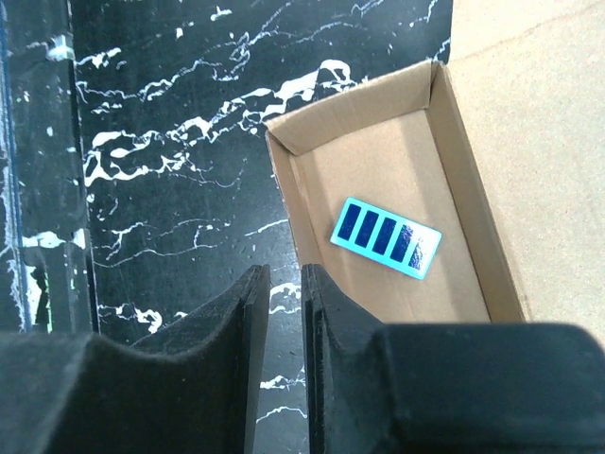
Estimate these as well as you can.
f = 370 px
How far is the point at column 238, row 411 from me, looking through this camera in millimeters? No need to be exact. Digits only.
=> 101
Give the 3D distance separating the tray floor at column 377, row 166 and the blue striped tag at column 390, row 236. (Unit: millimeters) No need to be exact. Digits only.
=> 47
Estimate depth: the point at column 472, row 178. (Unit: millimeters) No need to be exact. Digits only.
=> 176
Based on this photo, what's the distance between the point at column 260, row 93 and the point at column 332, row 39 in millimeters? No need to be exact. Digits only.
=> 59
